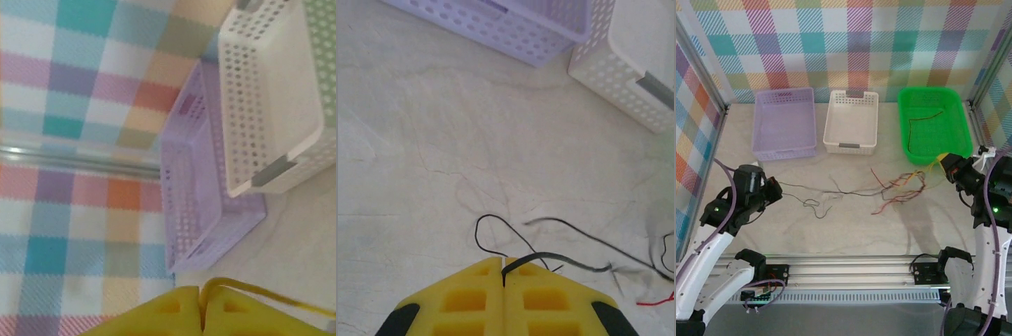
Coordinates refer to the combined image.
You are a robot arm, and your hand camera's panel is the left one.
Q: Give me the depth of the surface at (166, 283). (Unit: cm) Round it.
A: The camera is 100 cm from the surface at (166, 283).
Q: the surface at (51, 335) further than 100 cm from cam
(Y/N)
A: N.
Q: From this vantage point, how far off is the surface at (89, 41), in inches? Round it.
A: Its depth is about 28 in.
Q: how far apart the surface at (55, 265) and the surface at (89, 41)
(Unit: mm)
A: Somewhere around 514 mm.
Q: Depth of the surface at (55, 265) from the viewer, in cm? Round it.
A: Close to 94 cm.
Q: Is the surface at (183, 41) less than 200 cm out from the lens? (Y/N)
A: Y.
